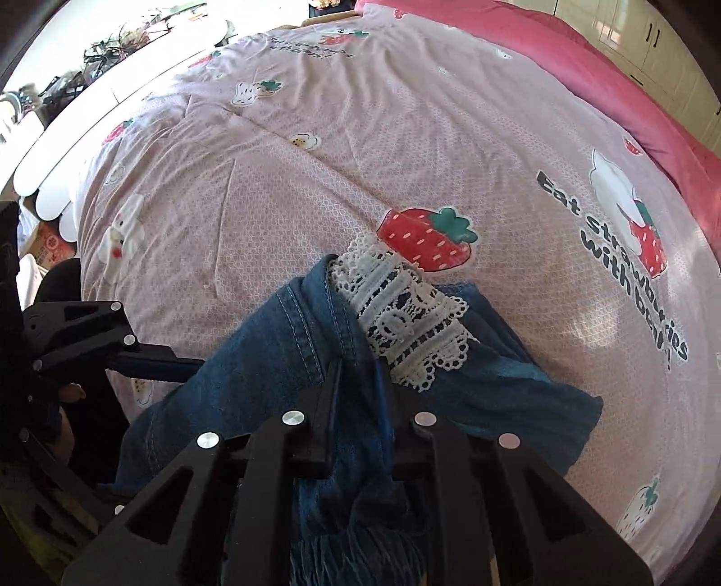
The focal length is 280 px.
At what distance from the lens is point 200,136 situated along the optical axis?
0.762 ft

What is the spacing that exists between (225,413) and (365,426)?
59mm

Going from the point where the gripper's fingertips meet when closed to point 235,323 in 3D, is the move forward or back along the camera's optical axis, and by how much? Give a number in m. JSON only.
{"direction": "forward", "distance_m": 0.024}

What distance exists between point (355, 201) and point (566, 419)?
0.610 feet

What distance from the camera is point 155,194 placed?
0.20 metres

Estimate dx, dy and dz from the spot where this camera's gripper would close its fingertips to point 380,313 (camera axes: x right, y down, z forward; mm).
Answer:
(9, -30, -13)

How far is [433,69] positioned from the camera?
10.99 inches

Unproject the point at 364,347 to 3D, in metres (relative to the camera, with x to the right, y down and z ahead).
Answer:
(0.003, 0.021, 0.112)

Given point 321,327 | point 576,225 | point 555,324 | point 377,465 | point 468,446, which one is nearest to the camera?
point 468,446

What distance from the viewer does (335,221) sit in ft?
0.60

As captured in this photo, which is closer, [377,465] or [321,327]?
[377,465]

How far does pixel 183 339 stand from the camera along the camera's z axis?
150 mm

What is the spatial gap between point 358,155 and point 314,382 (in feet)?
0.61

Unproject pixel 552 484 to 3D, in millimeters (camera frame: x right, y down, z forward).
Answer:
(49, 47, 44)

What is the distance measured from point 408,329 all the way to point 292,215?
0.395 feet

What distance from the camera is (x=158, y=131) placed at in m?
0.25

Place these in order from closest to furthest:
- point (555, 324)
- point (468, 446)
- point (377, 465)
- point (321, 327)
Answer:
point (468, 446) < point (377, 465) < point (321, 327) < point (555, 324)

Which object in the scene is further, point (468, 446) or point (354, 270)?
point (354, 270)

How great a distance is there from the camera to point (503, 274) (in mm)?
164

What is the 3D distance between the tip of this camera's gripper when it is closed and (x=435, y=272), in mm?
78

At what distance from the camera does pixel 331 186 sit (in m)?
0.20

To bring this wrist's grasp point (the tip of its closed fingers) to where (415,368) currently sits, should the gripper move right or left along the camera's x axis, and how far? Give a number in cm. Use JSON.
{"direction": "right", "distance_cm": 2.3}

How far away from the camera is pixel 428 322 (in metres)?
0.11

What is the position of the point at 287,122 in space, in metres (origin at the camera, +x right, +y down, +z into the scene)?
(-0.071, -0.177, 0.234)

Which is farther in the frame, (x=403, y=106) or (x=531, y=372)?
(x=403, y=106)

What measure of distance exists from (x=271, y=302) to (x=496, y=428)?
12.0 cm

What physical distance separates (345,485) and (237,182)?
22.2 centimetres
